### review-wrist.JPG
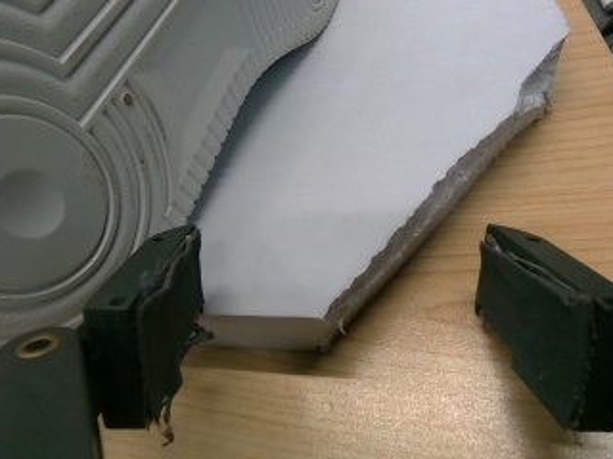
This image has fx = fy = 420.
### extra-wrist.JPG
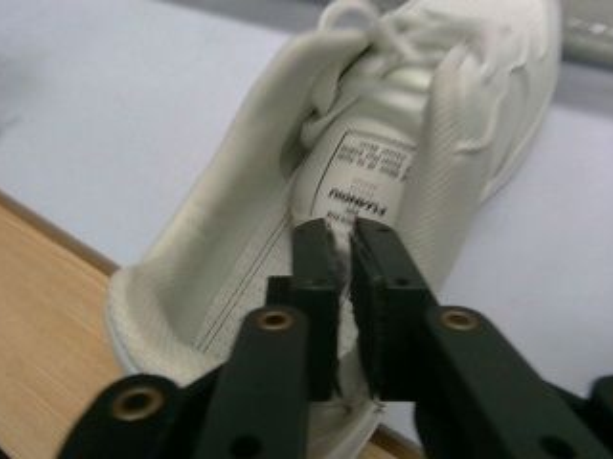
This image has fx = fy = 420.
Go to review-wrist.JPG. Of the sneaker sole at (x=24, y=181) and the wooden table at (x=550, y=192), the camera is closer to the sneaker sole.
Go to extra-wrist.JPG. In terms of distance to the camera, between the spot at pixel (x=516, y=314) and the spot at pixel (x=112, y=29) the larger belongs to the spot at pixel (x=112, y=29).
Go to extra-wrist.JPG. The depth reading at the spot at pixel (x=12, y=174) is 262 millimeters.
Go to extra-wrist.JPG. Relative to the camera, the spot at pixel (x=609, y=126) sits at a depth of 222 millimeters.
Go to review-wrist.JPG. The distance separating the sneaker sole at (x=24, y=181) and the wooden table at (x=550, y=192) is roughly 135 millimeters.
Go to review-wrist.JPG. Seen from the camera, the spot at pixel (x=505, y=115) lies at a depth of 122 millimeters.
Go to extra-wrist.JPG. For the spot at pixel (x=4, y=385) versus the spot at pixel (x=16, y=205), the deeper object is the spot at pixel (x=16, y=205).
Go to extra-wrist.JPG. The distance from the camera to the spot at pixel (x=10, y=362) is 207 millimeters.
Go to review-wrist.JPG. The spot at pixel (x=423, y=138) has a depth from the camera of 126 millimeters.
